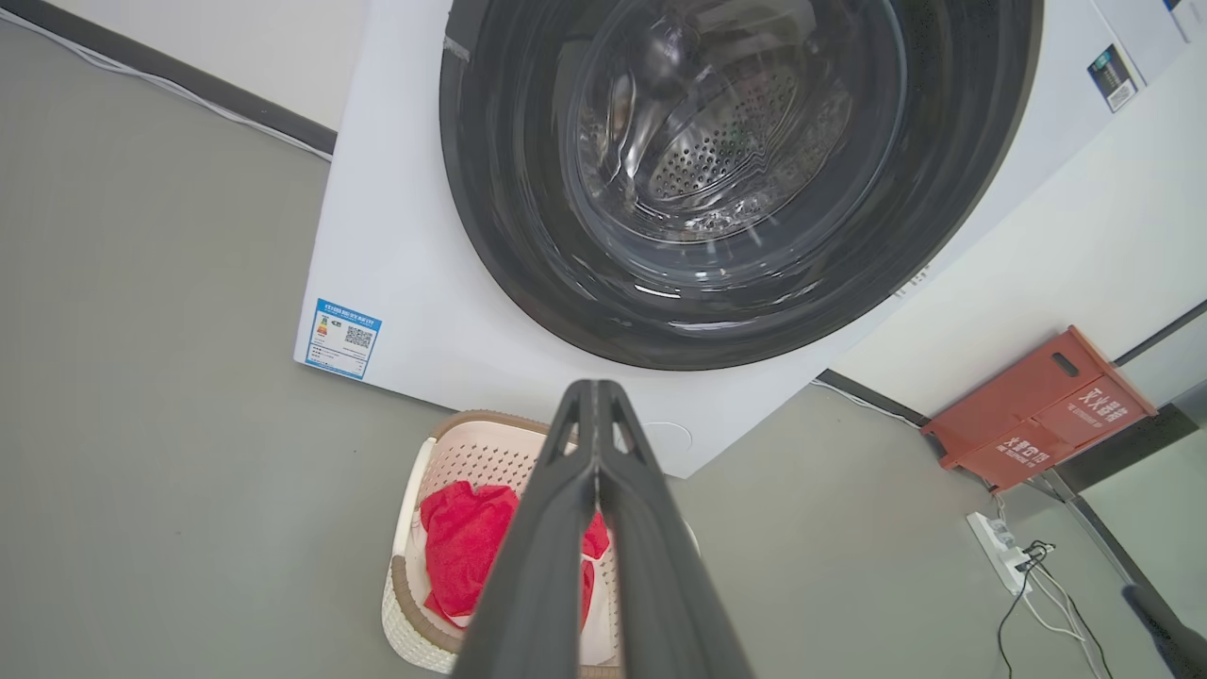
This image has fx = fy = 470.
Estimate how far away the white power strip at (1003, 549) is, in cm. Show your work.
Real size ≈ 22.0 cm
Edge pixels: (984, 515), (1022, 583)
Size in the image = √((1022 - 984)² + (583 - 515)²) = 78 px
Depth = focal length × real size / size in the image = 470 × 22.0 / 78 = 132.6 cm
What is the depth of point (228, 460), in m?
0.481
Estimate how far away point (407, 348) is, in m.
0.564
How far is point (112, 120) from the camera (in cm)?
68.4
